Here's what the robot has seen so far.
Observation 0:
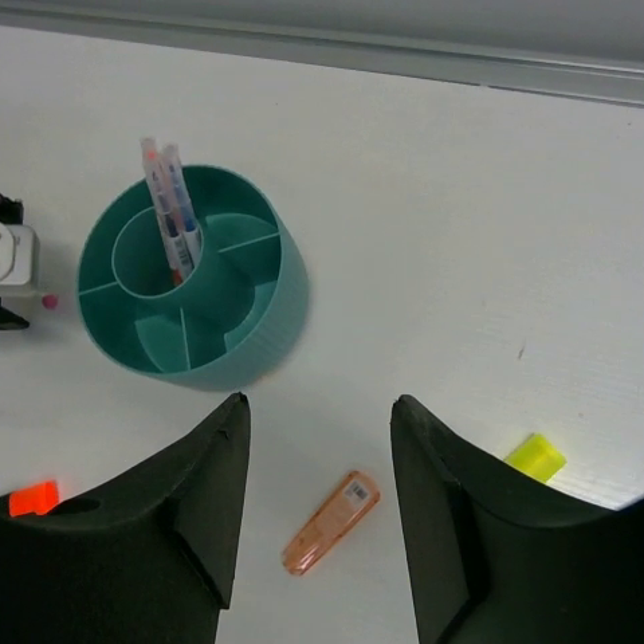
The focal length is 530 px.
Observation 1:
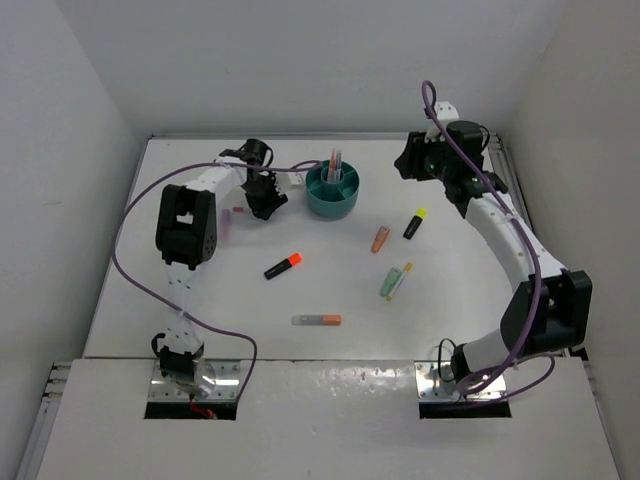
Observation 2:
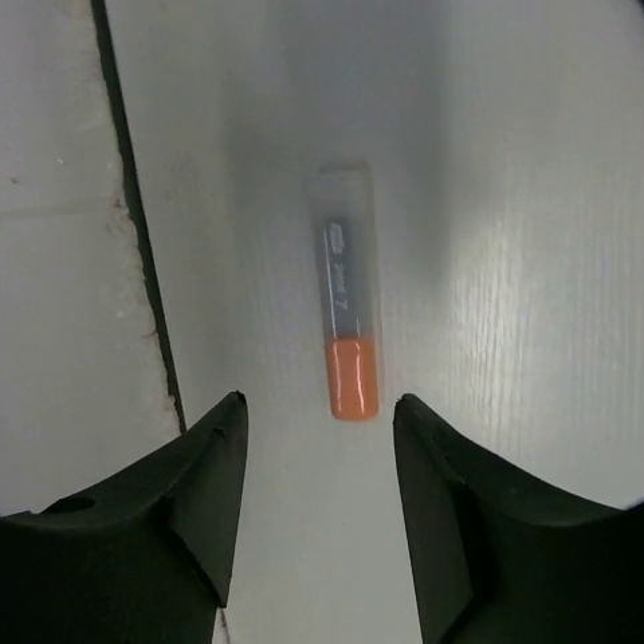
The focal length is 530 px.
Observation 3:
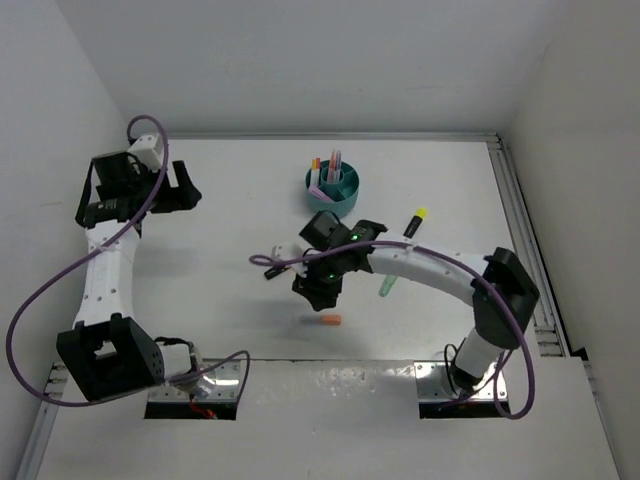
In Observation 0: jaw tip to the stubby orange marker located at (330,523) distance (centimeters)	24
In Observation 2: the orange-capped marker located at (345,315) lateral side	right
